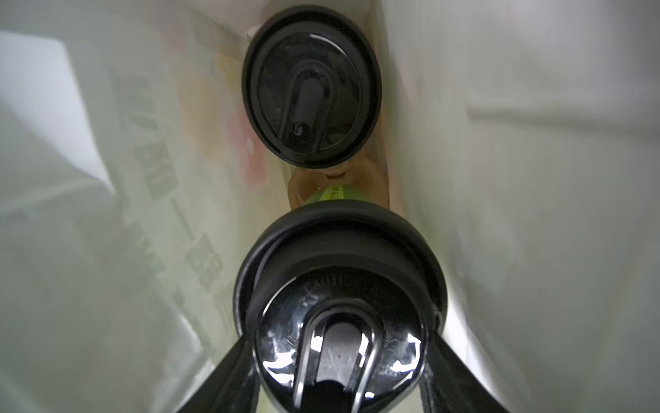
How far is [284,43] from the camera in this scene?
103 mm

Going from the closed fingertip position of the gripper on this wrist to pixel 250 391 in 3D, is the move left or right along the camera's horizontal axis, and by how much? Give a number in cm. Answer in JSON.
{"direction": "left", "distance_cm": 2.7}

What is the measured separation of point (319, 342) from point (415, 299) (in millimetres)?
33

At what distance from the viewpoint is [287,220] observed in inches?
3.23

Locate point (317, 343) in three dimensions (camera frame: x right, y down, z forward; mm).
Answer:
(-7, 42, 73)

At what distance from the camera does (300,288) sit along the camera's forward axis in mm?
71

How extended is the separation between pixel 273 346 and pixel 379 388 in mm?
40

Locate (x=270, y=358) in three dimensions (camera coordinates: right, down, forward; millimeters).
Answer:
(-25, 51, 82)

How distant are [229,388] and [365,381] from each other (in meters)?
0.043

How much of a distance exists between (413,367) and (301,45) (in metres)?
0.127

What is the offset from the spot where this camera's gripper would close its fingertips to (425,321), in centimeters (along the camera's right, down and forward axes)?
(2.9, -1.4, -1.7)

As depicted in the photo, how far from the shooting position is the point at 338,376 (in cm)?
7.8

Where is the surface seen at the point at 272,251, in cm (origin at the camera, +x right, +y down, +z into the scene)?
(-2.4, 1.6, 8.1)

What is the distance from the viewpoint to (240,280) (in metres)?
0.083

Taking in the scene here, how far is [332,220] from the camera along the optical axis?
0.082 m

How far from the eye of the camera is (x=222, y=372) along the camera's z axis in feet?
0.221

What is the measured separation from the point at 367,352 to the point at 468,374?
0.096 feet

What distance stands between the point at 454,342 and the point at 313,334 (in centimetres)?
13.0

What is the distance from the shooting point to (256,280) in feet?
0.267

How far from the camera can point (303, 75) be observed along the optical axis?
0.106 metres
